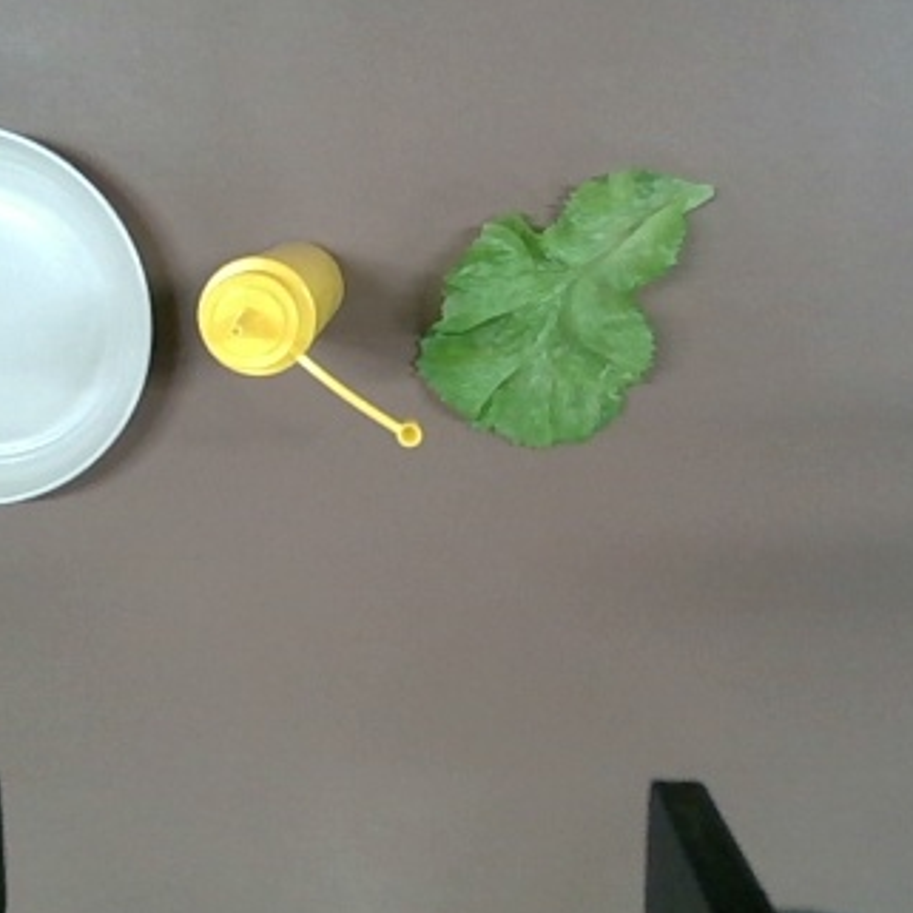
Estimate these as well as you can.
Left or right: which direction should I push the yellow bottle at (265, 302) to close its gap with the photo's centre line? right
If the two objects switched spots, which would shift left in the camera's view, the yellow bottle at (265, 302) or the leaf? the leaf
